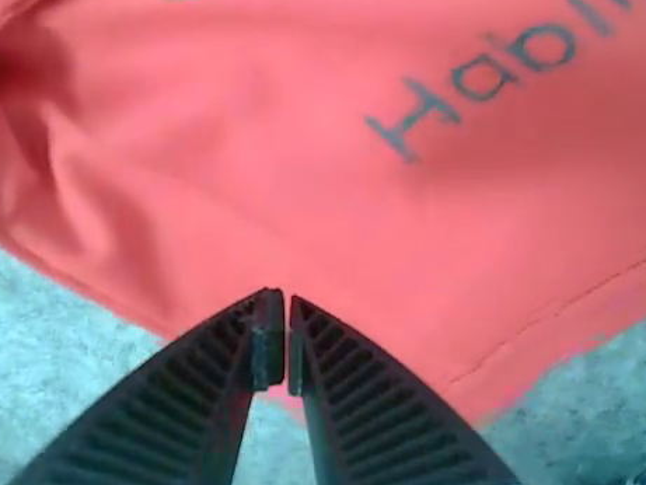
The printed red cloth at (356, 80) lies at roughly 14.9cm from the camera.
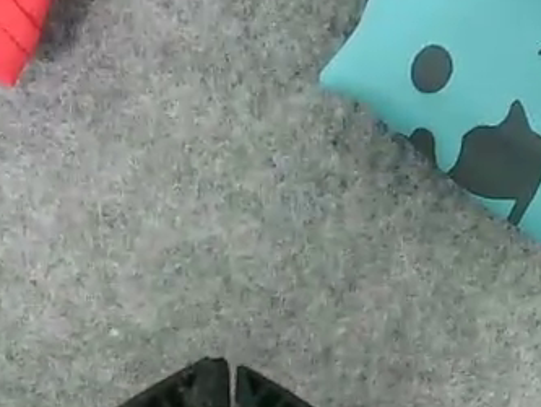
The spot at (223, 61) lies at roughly 21.2cm from the camera.
